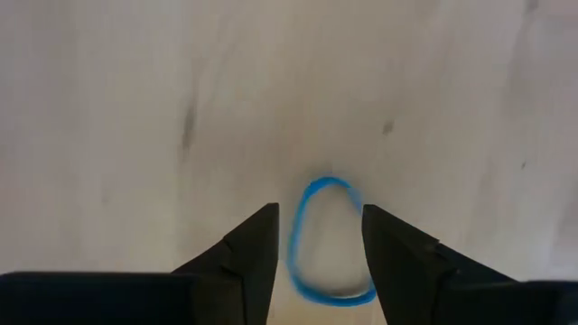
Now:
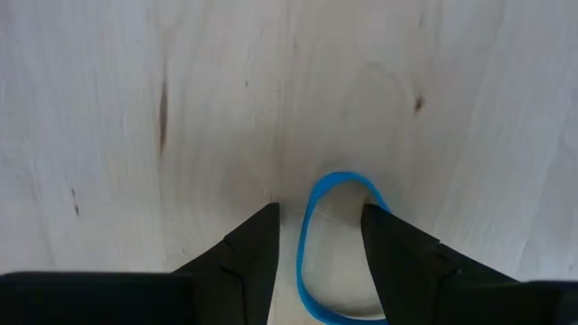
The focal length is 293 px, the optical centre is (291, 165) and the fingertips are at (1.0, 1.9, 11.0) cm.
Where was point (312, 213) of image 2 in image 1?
[303, 210]
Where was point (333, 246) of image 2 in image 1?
[320, 238]
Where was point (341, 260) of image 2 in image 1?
[325, 249]
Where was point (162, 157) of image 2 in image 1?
[184, 157]
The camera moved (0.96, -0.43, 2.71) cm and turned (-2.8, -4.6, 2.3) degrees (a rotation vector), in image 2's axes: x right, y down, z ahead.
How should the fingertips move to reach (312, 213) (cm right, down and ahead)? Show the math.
Match in image 1: (303, 210)
Lens distortion: small
With the camera's turn undone = (303, 210) rotated by (2.8, 4.6, -2.3) degrees = (328, 195)
Shift in y = 195 − 213 = -18 px
Pixels from centre = 195 − 165 = 30 px
Depth = (focal length × move down − pixels from centre × move ahead) / shift = (293 × (-0.43) − 30 × 2.71) / (-18) = (-125.99 − 81.3) / (-18) = -207.29 / (-18) = 11.5 cm
Right of the camera = (x − centre x) × depth / focal length = (312 − 291) × 11.5 / 293 = 0.8 cm
Down from the camera = (y − centre y) × depth / focal length = (213 − 165) × 11.5 / 293 = 1.9 cm
Offset = (right, down, depth) − fingertips = (0.8, 1.9, 11.5) − (1.0, 1.9, 11.0) = (-0.2, 0.0, 0.5) cm
Would the fingertips close on that exact spot? maybe
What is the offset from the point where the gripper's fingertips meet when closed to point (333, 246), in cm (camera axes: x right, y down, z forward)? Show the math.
Match in image 1: (320, 238)
Lens distortion: small
With the camera's turn undone = (320, 238) rotated by (2.8, 4.6, -2.3) degrees = (346, 222)
Shift in y = 222 − 246 = -24 px
Pixels from centre = 222 − 165 = 57 px
Depth = (focal length × move down − pixels from centre × move ahead) / shift = (293 × (-0.43) − 57 × 2.71) / (-24) = (-125.99 − 154.47) / (-24) = -280.46 / (-24) = 11.7 cm
Right of the camera = (x − centre x) × depth / focal length = (333 − 291) × 11.7 / 293 = 1.7 cm
Down from the camera = (y − centre y) × depth / focal length = (246 − 165) × 11.7 / 293 = 3.2 cm
Offset = (right, down, depth) − fingertips = (1.7, 3.2, 11.7) − (1.0, 1.9, 11.0) = (0.7, 1.3, 0.7) cm
Would the fingertips close on that exact spot? maybe
